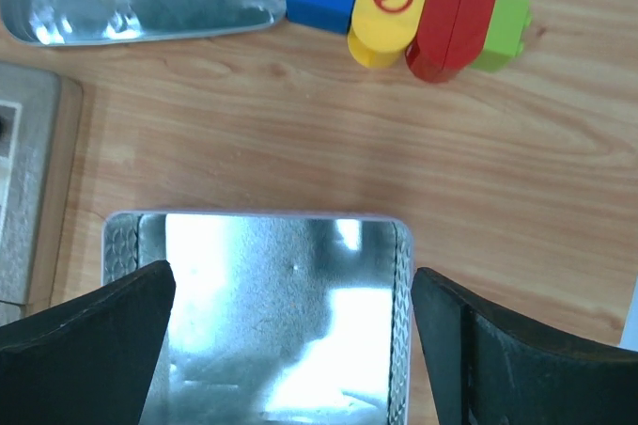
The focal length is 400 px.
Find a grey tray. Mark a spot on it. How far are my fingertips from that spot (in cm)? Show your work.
Where the fingertips would meet: pixel (290, 272), depth ~ 14.9 cm
Grey tray: pixel (46, 23), depth ~ 25.7 cm
Forward = object depth - fingertip depth = 25.7 - 14.9 = 10.8 cm
Right of the fingertips ~ -16.2 cm
Down from the fingertips ~ -14.7 cm
Straight-line distance = sqrt(forward**2 + right**2 + down**2) = sqrt(10.8**2 + (-16.2)**2 + (-14.7)**2) = 24.4 cm
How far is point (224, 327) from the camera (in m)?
0.27
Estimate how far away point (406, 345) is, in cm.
23.1
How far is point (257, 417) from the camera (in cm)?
27.1
